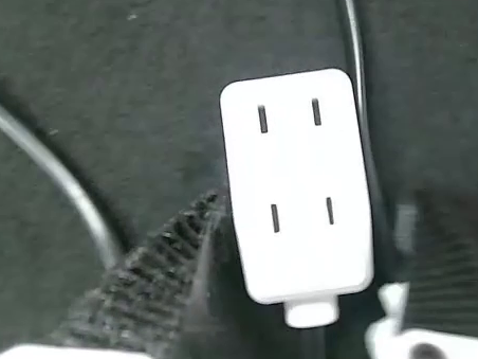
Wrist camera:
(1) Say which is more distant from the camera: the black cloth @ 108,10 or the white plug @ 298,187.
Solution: The black cloth.
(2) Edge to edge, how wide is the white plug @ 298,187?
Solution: 3.0 centimetres.
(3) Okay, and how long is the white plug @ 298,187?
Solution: 5.5 centimetres.
